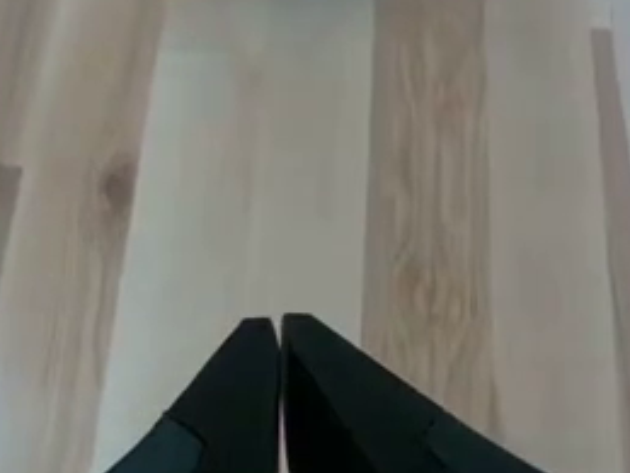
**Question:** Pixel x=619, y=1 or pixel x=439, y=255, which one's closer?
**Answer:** Looks like pixel x=439, y=255.

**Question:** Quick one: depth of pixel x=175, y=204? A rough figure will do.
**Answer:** Pixel x=175, y=204 sits about 29 centimetres away.

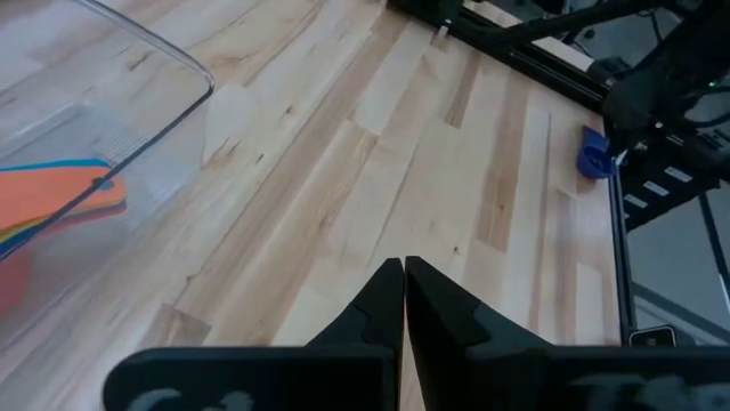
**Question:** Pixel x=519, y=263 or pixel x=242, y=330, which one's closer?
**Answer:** Looks like pixel x=242, y=330.

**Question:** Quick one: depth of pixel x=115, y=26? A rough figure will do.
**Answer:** Pixel x=115, y=26 sits about 39 centimetres away.

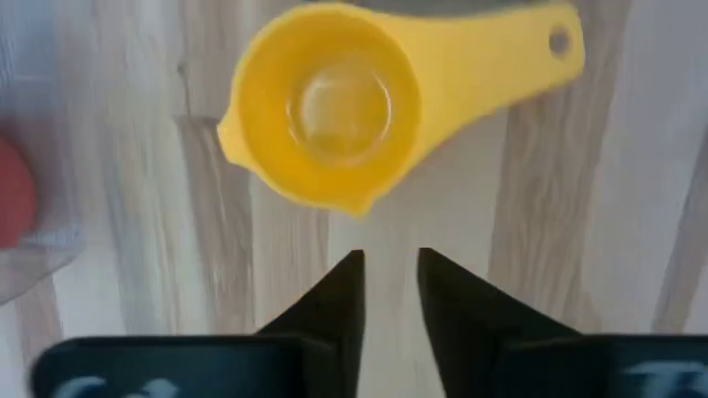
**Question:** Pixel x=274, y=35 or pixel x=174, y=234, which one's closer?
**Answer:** Looks like pixel x=274, y=35.

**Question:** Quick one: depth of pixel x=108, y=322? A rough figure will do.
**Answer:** Pixel x=108, y=322 sits about 23 centimetres away.

